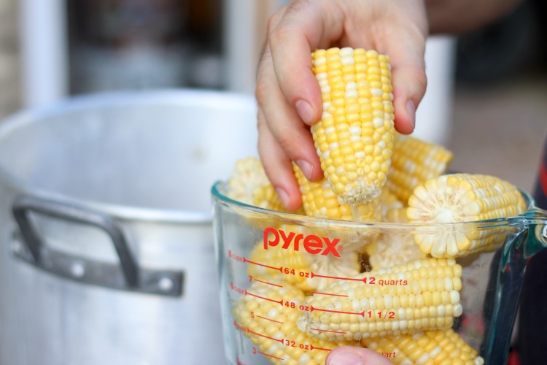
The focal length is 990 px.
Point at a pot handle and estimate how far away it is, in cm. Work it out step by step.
Pixel: (82, 264)
Opposite edges: (13, 214), (181, 293)
Size in pixels = sqrt((181 - 13)^2 + (293 - 214)^2) = 186 px
Real size: about 14.5 cm
Depth = focal length * real size / size in pixels = 990 * 14.5 / 186 = 77.2 cm
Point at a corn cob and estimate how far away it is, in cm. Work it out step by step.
Pixel: (387, 302)
Opposite edges: (298, 321), (460, 286)
Size in pixels = sqrt((460 - 298)^2 + (321 - 286)^2) = 166 px
Real size: about 10.0 cm
Depth = focal length * real size / size in pixels = 990 * 10.0 / 166 = 59.6 cm
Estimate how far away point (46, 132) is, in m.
1.00
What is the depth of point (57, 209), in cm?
76.4
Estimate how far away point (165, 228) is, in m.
0.77
